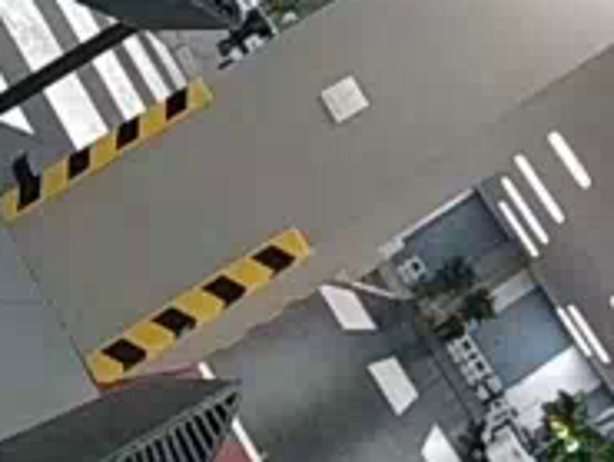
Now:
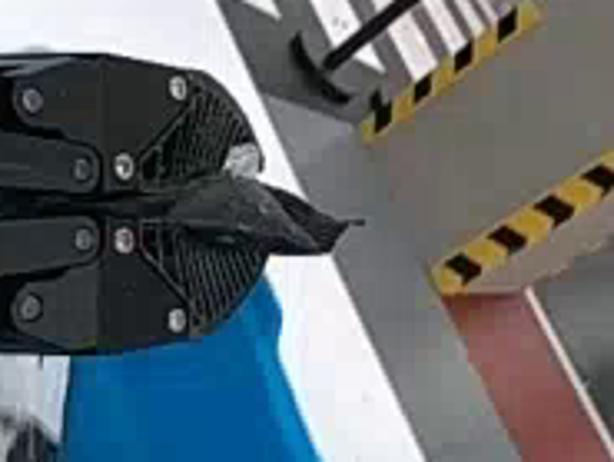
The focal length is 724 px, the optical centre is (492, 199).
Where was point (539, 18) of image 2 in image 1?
[210, 99]
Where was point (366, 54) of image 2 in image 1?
[13, 117]
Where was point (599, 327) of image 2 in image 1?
[279, 390]
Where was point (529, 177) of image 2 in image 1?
[195, 258]
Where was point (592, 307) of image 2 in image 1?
[272, 370]
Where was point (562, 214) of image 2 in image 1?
[233, 295]
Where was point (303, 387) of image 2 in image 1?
out of view
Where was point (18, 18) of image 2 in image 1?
out of view
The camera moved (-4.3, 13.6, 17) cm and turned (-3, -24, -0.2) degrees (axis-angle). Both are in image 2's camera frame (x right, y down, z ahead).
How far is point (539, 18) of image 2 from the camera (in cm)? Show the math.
Match in image 1: (210, 99)
Lens distortion: small
With the camera's turn undone = (210, 99) rotated by (3, 24, 0.2) degrees = (526, 67)
Disparity in y = 67 − 18 = 49 px
Pixels from centre = 67 − 199 = -132 px
Depth = (focal length × move down − pixels from centre × move ahead) ÷ disparity = (724 × 13.6 − (-132) × 17) ÷ 49 = (9846.4 − (-2244)) ÷ 49 = 12090.4 ÷ 49 = 246.7 cm
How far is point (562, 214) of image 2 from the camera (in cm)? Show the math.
Match in image 1: (233, 295)
Lens distortion: small
With the camera's turn undone = (233, 295) rotated by (3, 24, 0.2) degrees = (547, 252)
Disparity in y = 252 − 214 = 38 px
Pixels from centre = 252 − 199 = 53 px
Depth = (focal length × move down − pixels from centre × move ahead) ÷ disparity = (724 × 13.6 − 53 × 17) ÷ 38 = (9846.4 − 901) ÷ 38 = 8945.4 ÷ 38 = 235.4 cm
